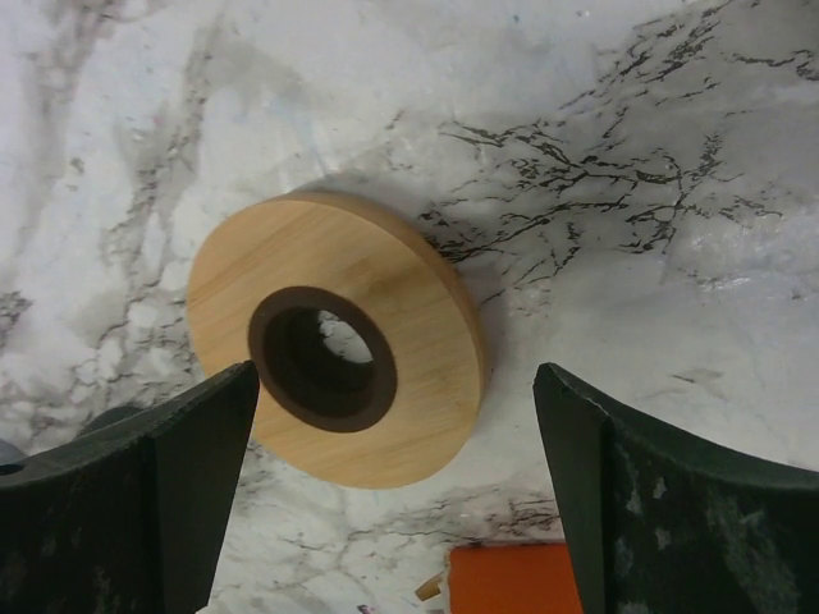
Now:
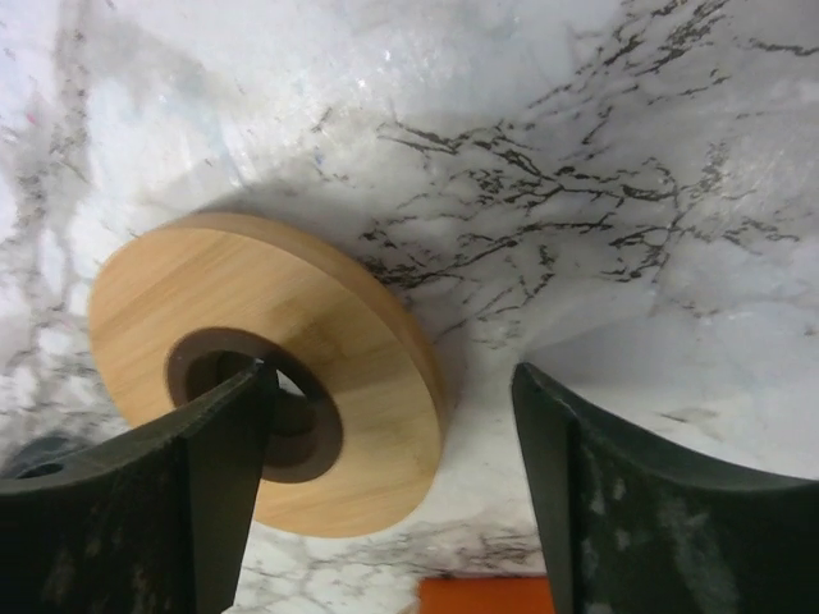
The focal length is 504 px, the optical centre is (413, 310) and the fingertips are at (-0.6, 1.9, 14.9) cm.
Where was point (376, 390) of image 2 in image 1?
[429, 340]
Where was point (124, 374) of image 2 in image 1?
[211, 333]
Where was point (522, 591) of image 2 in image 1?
[546, 560]
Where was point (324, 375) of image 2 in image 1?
[385, 327]
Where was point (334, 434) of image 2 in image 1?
[389, 383]
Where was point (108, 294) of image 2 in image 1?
[208, 260]
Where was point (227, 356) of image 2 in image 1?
[299, 315]
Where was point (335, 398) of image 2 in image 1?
[393, 349]
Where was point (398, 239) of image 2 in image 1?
[450, 219]
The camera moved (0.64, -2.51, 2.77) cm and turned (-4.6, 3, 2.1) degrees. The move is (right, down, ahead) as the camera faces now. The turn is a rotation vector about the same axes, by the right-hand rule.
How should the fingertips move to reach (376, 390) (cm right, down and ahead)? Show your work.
Match in image 1: (429, 340)
Lens distortion: small
Without the rotation = (429, 340) rotated by (4.6, -3, -2.1) degrees = (403, 299)
Disparity in y = 299 − 390 = -91 px
Pixels from centre = 299 − 310 = -11 px
Depth = (focal length × move down − pixels from centre × move ahead) ÷ disparity = (504 × (-2.51) − (-11) × 2.77) ÷ (-91) = (-1265.04 − (-30.47)) ÷ (-91) = -1234.57 ÷ (-91) = 13.6 cm
Right of the camera = (x − centre x) × depth ÷ focal length = (376 − 413) × 13.6 ÷ 504 = -1.0 cm
Down from the camera = (y − centre y) × depth ÷ focal length = (390 − 310) × 13.6 ÷ 504 = 2.2 cm
Offset = (right, down, depth) − fingertips = (-1.0, 2.2, 13.6) − (-0.6, 1.9, 14.9) = (-0.4, 0.3, -1.3) cm
Between the fingers? yes
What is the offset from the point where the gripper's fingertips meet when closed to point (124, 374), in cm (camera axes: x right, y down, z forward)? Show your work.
Match in image 1: (211, 333)
Lens distortion: small
Without the rotation = (211, 333) rotated by (4.6, -3, -2.1) degrees = (180, 301)
Disparity in y = 301 − 374 = -73 px
Pixels from centre = 301 − 310 = -9 px
Depth = (focal length × move down − pixels from centre × move ahead) ÷ disparity = (504 × (-2.51) − (-9) × 2.77) ÷ (-73) = (-1265.04 − (-24.93)) ÷ (-73) = -1240.11 ÷ (-73) = 17.0 cm
Right of the camera = (x − centre x) × depth ÷ focal length = (124 − 413) × 17.0 ÷ 504 = -9.7 cm
Down from the camera = (y − centre y) × depth ÷ focal length = (374 − 310) × 17.0 ÷ 504 = 2.2 cm
Offset = (right, down, depth) − fingertips = (-9.7, 2.2, 17.0) − (-0.6, 1.9, 14.9) = (-9.1, 0.3, 2.1) cm
Between the fingers? no
